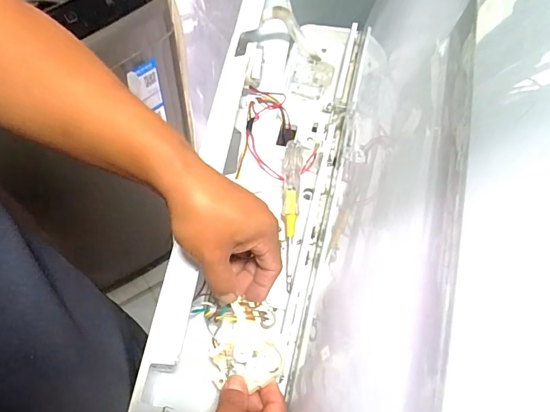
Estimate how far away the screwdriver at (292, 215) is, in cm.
50.8
